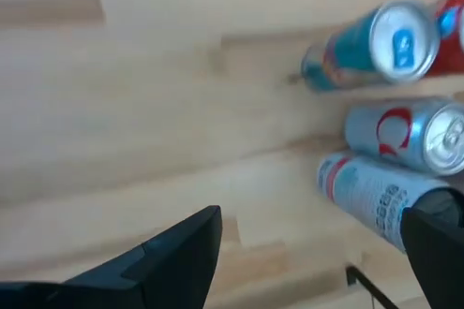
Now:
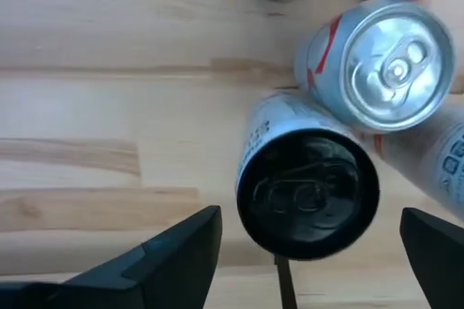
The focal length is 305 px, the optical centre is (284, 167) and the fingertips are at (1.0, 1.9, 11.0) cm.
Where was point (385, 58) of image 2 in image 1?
[445, 134]
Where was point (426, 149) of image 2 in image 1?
out of view
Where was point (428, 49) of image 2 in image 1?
out of view
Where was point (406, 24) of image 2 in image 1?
[452, 113]
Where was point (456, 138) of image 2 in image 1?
out of view
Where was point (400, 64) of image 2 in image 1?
[453, 135]
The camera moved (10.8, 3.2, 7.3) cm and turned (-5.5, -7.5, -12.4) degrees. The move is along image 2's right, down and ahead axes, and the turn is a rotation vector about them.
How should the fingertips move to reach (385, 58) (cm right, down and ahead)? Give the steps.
In image 1: (445, 134)
Lens distortion: small
Without the rotation = (445, 134) rotated by (5.5, 7.5, 12.4) degrees = (509, 144)
Parallax in x = 509 - 385 = 124 px
Pixels from centre = 509 - 284 = 225 px
Depth = (focal length * move right - pixels from centre * move ahead) / parallax = (305 * 10.8 - 225 * 7.3) / 124 = (3294 - 1642.5) / 124 = 1651.5 / 124 = 13.3 cm
Right of the camera = (x - centre x) * depth / focal length = (385 - 284) * 13.3 / 305 = 4.4 cm
Down from the camera = (y - centre y) * depth / focal length = (58 - 167) * 13.3 / 305 = -4.8 cm
Offset = (right, down, depth) - fingertips = (4.4, -4.8, 13.3) - (1.0, 1.9, 11.0) = (3.4, -6.7, 2.3) cm
Between the fingers? no
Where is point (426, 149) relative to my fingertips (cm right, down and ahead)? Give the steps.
In image 1: out of view, so can't triangulate
Depth by eye ≈ 16.6 cm
Right of the camera = (x - centre x) * depth / focal length = (426 - 284) * 16.6 / 305 = 7.7 cm
Down from the camera = (y - centre y) * depth / focal length = (149 - 167) * 16.6 / 305 = -1.0 cm
Offset = (right, down, depth) - fingertips = (7.7, -1.0, 16.6) - (1.0, 1.9, 11.0) = (6.7, -2.9, 5.6) cm
Between the fingers? no
